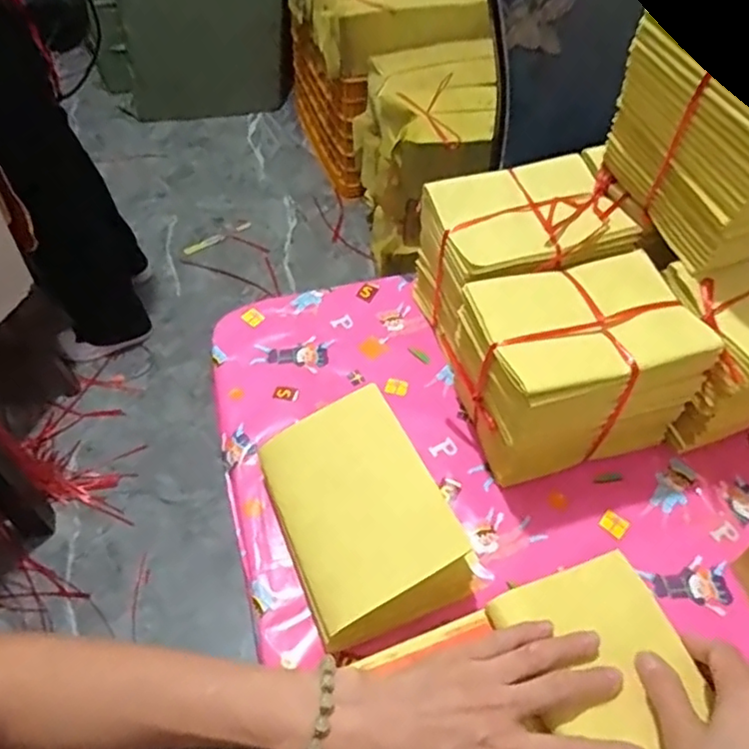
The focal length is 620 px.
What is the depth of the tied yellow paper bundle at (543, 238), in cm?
60.8
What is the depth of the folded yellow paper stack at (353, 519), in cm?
48.3
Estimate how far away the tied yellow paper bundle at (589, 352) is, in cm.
53.3
